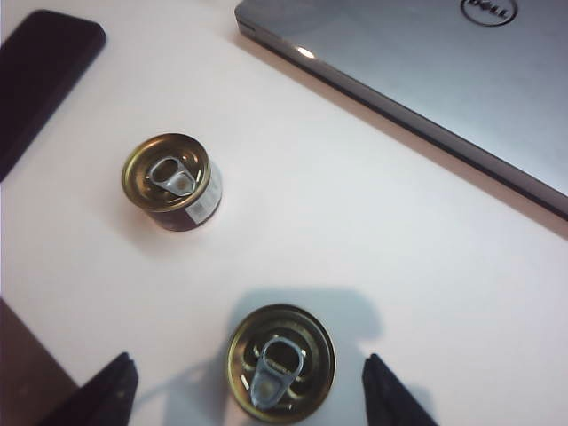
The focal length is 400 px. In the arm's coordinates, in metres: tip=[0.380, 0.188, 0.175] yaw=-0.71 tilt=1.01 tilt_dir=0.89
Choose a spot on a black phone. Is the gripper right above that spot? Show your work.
Black phone: at (46, 55)
Where the gripper would land: (282, 390)
Error right in the image ≈ -0.206 m
Error up in the image ≈ 0.253 m
Image right, in the arm's axes = (cos(yaw), sin(yaw)) = (cos(-0.71), sin(-0.71)) = (0.758, -0.652)
Image up, in the arm's axes = (-sin(yaw), cos(yaw)) = (0.652, 0.758)
Move = error right × image right + error up × image up = -0.206 × (0.758, -0.652) + 0.253 × (0.652, 0.758) = (0.009, 0.326) m
New position = tip + move = (0.380, 0.188) + (0.009, 0.326) = (0.389, 0.514) m
Length of the move = √(0.009² + 0.326²) = 0.326 m
Lined up (within 0.02 m)? 0.326 ≥ 0.02, so no
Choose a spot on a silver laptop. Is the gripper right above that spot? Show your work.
Silver laptop: at (470, 73)
Where the gripper would land: (282, 390)
Error right in the image ≈ 0.123 m
Error up in the image ≈ 0.202 m
Image right, in the arm's axes = (cos(yaw), sin(yaw)) = (cos(-0.71), sin(-0.71)) = (0.758, -0.652)
Image up, in the arm's axes = (-sin(yaw), cos(yaw)) = (0.652, 0.758)
Move = error right × image right + error up × image up = 0.123 × (0.758, -0.652) + 0.202 × (0.652, 0.758) = (0.225, 0.073) m
New position = tip + move = (0.380, 0.188) + (0.225, 0.073) = (0.605, 0.261) m
Length of the move = √(0.225² + 0.073²) = 0.237 m
Lined up (within 0.02 m)? 0.237 ≥ 0.02, so no
